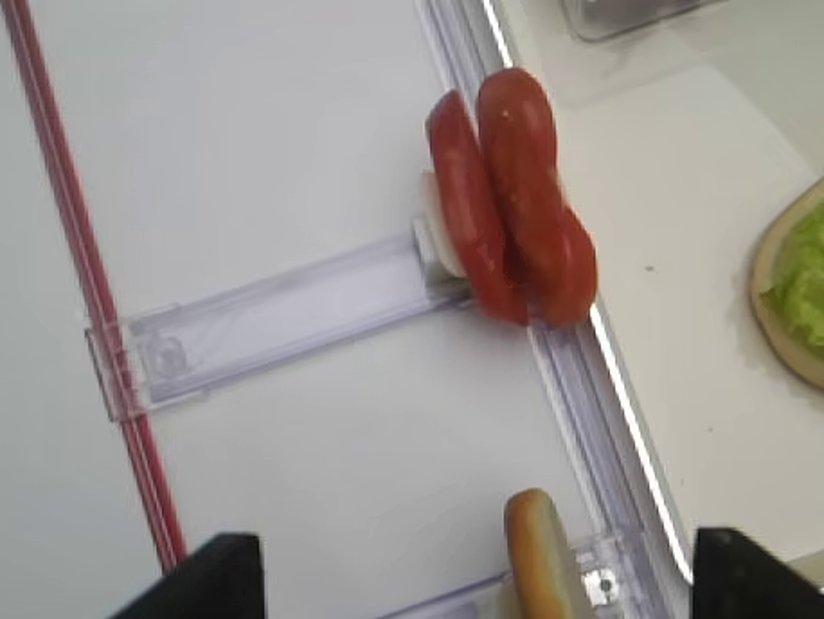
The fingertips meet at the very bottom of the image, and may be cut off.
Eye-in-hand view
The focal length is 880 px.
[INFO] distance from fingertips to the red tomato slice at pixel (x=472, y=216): 19cm
